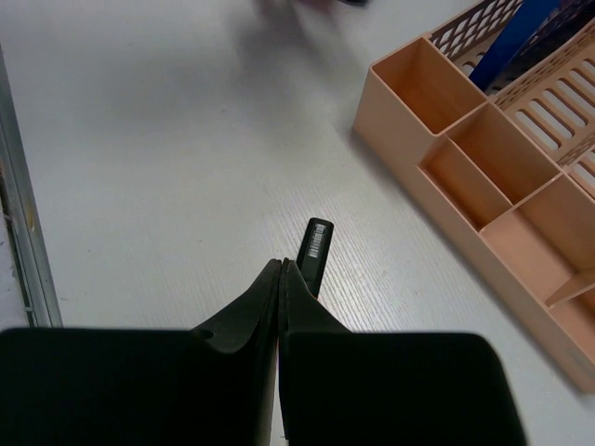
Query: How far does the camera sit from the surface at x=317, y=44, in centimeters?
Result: 42.1 cm or so.
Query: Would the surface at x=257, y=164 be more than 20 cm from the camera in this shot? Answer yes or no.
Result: yes
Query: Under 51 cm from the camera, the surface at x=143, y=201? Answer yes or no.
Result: yes
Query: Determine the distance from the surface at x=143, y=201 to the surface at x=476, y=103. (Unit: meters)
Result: About 0.314 m apart.
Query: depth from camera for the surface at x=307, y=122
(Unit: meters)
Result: 0.386 m.
